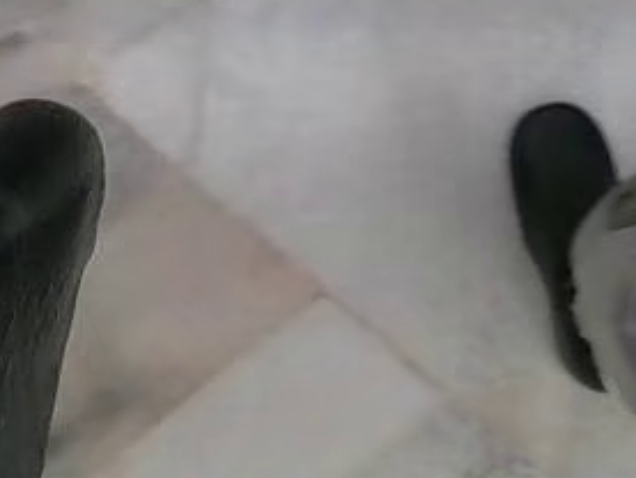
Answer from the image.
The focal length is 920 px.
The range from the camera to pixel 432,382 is 64.5 centimeters.
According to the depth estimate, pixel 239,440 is 66.6 centimeters from the camera.
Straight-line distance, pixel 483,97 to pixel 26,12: 32.5 centimeters.
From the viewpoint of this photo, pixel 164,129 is 64.3 centimeters away.
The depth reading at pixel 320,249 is 64.1 centimeters.
